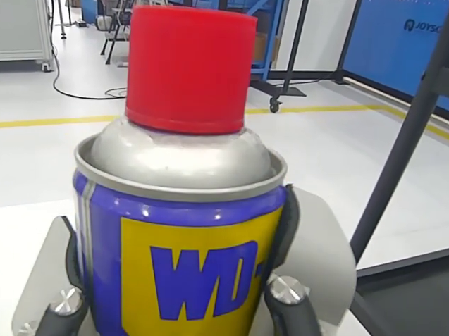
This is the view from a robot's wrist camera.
For my lab report, what is the width of the red cap? Tell me briefly. About 30 millimetres.
At what distance from the camera does the red cap appear? Tell me briefly. Maybe 76 millimetres.
Depth to the spray can, please. Tell me briefly. Looks like 76 millimetres.
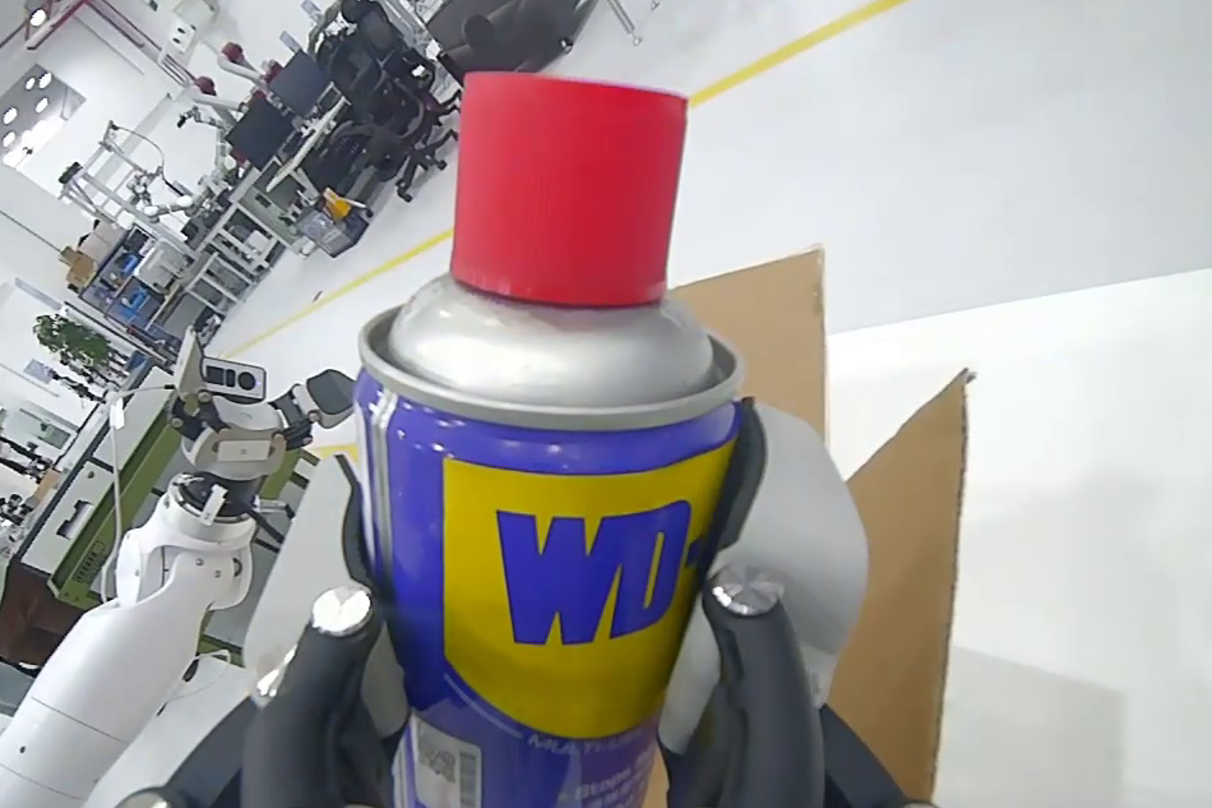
At what distance from the camera does the spray can appear? Tell me briefly. Maybe 75 millimetres.
Depth to the red cap located at (569, 170), please. Tell me briefly. Looks like 74 millimetres.
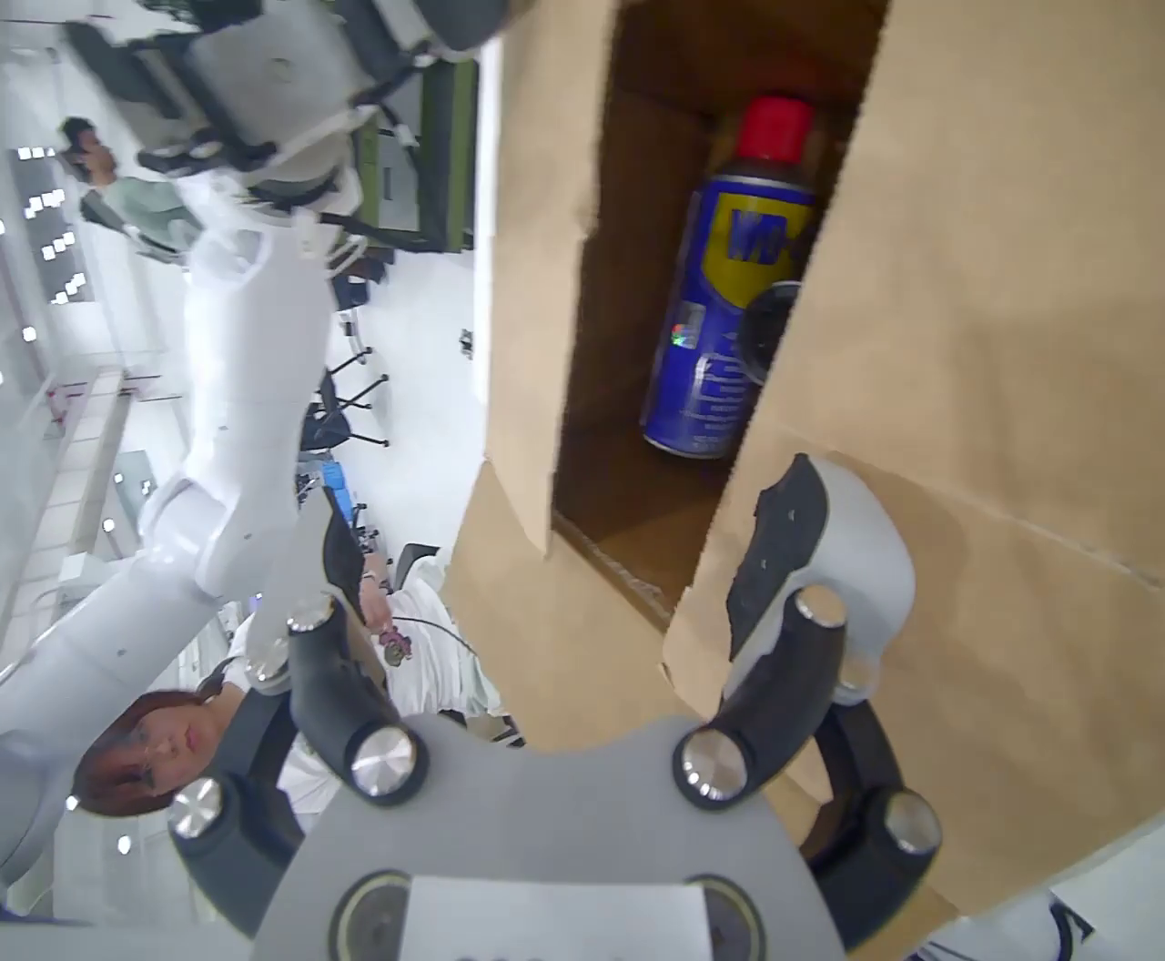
At what distance from the camera does the blue can appear? Tell me briefly. Maybe 211 millimetres.
Depth to the red cap, please. Tell me briefly. Looks like 203 millimetres.
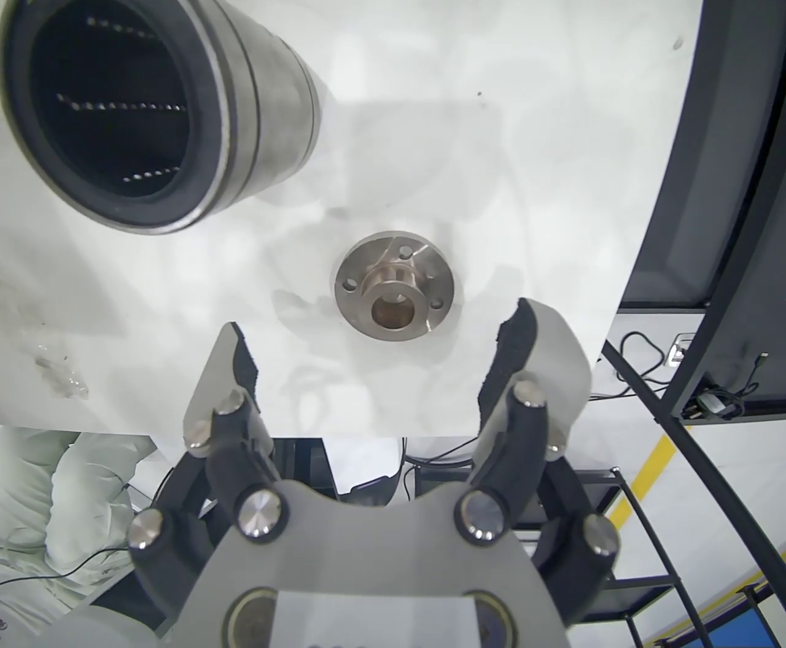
At what distance from the camera does the dark metal cylindrical bearing located at (154, 115) appear? Tell me briefly. Maybe 83 millimetres.
Depth to the small metal flanged hub located at (394, 282), please. Tell me briefly. Looks like 127 millimetres.
